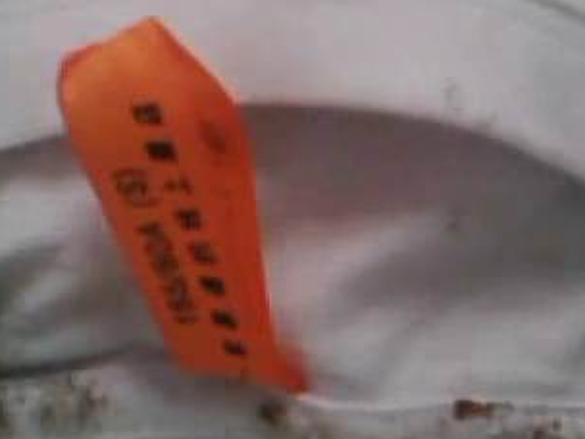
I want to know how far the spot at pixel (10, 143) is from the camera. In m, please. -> approximately 0.113 m
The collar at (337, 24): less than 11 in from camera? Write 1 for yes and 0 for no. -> 1
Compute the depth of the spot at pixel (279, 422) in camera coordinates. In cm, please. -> approximately 12.7 cm
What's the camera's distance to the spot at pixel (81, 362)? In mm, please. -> approximately 127 mm
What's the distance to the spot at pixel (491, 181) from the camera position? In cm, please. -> approximately 11.6 cm
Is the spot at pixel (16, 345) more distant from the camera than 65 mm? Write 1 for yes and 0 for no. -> 1
